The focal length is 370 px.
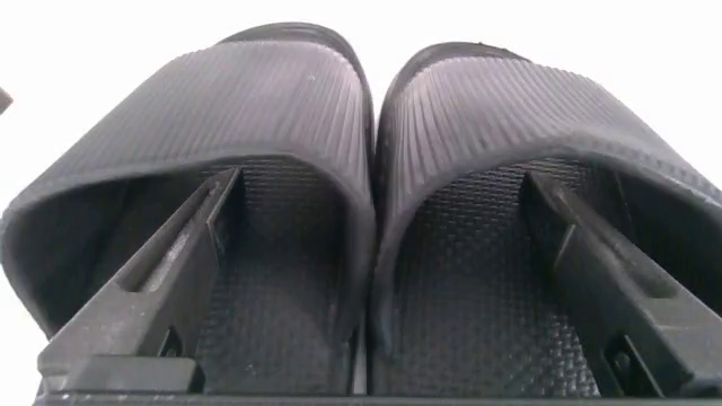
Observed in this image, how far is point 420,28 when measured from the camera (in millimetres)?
219

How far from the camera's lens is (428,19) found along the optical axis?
219 mm
